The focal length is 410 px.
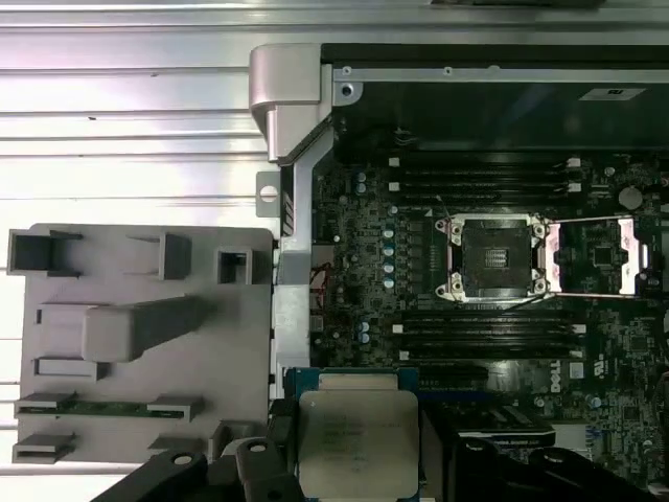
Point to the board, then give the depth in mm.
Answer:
(361,261), 352 mm

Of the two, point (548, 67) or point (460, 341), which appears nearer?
point (548, 67)

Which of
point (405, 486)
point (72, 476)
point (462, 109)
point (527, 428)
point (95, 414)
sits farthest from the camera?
point (72, 476)

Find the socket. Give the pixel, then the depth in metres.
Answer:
(491, 258), 0.348 metres

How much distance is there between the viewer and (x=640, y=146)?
344 mm

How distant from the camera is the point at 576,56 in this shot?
202 millimetres

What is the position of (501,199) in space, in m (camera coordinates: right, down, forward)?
(0.142, -0.048, 0.351)

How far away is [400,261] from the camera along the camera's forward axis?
0.350 meters

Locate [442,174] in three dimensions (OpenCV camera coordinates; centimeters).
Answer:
(9.2, -7.0, 35.2)

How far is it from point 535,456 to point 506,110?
219 millimetres

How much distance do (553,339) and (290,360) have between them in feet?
0.830

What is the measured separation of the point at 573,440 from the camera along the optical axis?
33.9 cm

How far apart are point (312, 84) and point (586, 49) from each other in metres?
0.138

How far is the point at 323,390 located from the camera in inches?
5.66

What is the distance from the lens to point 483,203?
1.153 feet

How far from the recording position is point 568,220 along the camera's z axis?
35.2 centimetres

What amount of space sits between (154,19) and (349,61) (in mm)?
273

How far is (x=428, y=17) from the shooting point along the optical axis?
37.7cm
